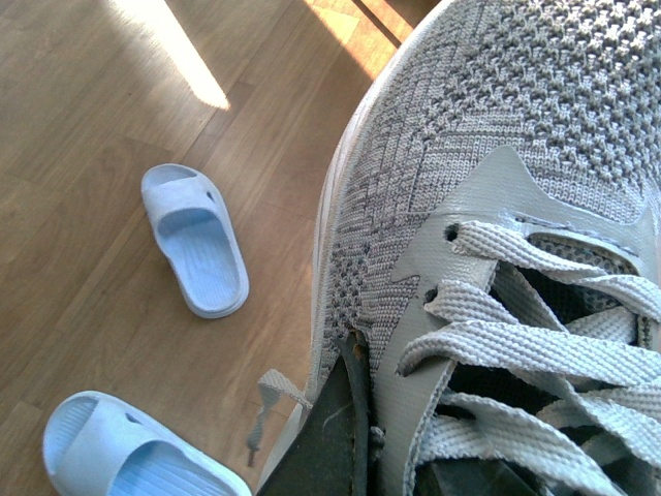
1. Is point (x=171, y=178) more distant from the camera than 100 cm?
no
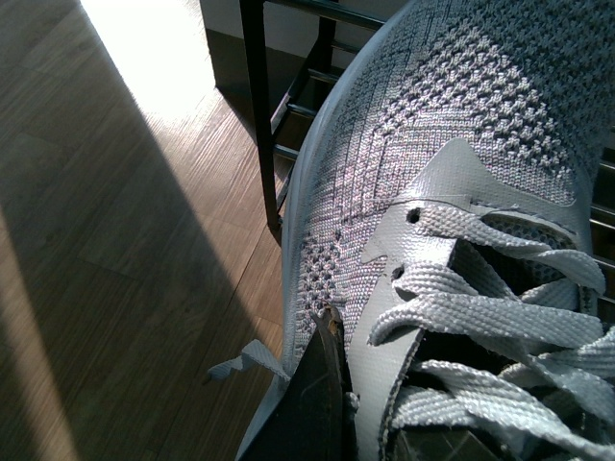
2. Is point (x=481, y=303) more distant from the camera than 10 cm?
no
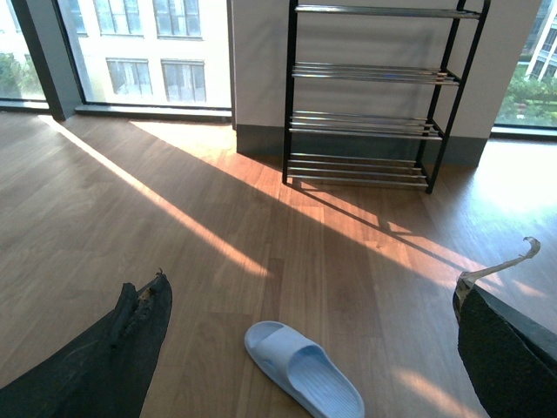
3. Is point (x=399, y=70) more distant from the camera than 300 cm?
no
